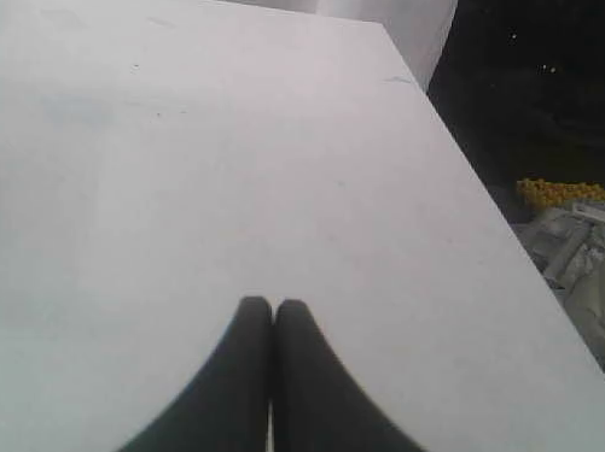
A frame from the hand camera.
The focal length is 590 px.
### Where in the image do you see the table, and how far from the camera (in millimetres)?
column 132, row 163, 406 mm

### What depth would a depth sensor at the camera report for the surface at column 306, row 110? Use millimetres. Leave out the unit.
508

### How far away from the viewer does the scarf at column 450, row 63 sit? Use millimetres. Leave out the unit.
No scarf visible.

